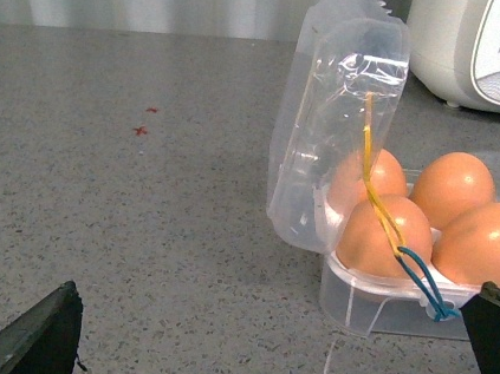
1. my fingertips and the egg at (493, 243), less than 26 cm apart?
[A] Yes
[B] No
[A]
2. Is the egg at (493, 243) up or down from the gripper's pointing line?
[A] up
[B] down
[B]
